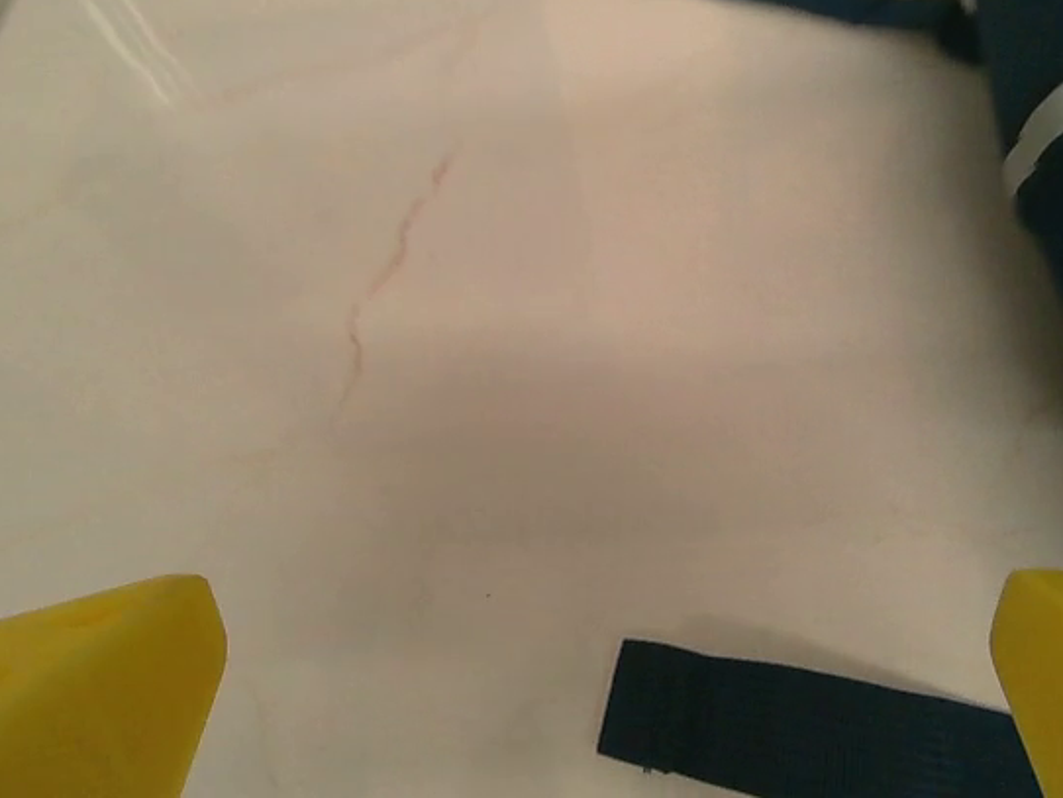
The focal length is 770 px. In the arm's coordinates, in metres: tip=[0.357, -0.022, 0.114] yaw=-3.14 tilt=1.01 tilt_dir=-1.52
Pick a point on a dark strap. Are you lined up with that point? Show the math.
Dark strap: pixel (769, 730)
Spot straight below the gripper: (644, 700)
Offset right in the image ≈ 0.026 m
Offset up in the image ≈ -0.006 m
Image right, in the arm's axes = (cos(yaw), sin(yaw)) = (cos(-3.14), sin(-3.14)) = (-1.000, -0.002)
Image up, in the arm's axes = (-sin(yaw), cos(yaw)) = (0.002, -1.000)
Move = offset right × image right + offset up × image up = 0.026 × (-1.000, -0.002) + (-0.006) × (0.002, -1.000) = (-0.026, 0.006) m
Goal = tip + move = (0.357, -0.022) + (-0.026, 0.006) = (0.331, -0.016) m
Distance to move = √((-0.026)² + 0.006²) = 0.027 m
Lined up (within 0.02 m)? 0.027 ≥ 0.02, so no
